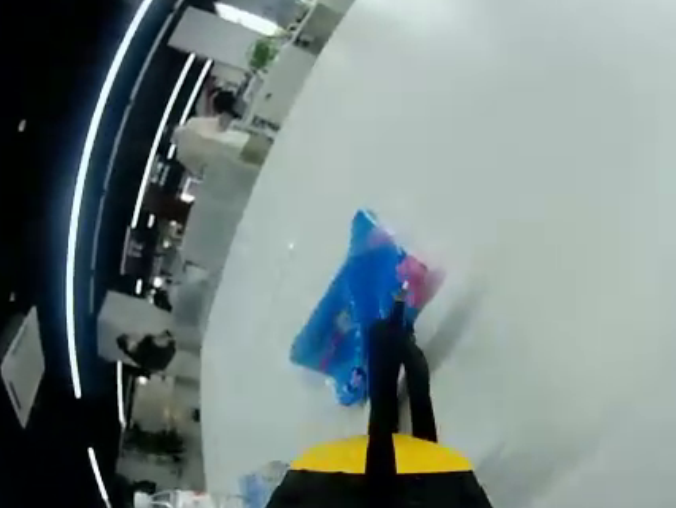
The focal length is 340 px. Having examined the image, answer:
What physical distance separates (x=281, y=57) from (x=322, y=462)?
3.422 metres

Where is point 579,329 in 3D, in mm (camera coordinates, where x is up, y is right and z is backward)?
(-29, 99, -110)

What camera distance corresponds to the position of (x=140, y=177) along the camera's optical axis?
197.66 inches

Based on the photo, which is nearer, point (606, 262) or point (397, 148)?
point (606, 262)

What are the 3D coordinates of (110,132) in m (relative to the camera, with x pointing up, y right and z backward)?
(1.906, -3.488, -4.003)

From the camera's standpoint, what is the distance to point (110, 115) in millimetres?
3803

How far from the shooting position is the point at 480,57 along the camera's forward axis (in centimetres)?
21.9

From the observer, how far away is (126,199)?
483.9cm

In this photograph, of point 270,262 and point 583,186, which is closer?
point 583,186

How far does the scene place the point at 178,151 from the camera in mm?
2568

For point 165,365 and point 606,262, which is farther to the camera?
point 165,365

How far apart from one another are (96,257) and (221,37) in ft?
13.522

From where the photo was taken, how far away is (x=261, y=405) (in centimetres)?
42.5

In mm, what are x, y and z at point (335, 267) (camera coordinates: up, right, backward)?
(-13, -2, -330)

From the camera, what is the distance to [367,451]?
85 millimetres

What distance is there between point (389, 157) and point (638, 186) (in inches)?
8.73

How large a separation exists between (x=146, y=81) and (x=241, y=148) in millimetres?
3776

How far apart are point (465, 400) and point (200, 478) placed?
5.357m

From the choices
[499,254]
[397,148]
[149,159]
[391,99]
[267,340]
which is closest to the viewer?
[499,254]

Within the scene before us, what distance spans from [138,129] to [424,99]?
5.982m

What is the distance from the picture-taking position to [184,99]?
502.2cm

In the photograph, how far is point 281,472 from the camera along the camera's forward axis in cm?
28.7

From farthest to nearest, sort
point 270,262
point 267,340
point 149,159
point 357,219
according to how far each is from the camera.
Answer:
point 149,159 > point 270,262 > point 267,340 > point 357,219
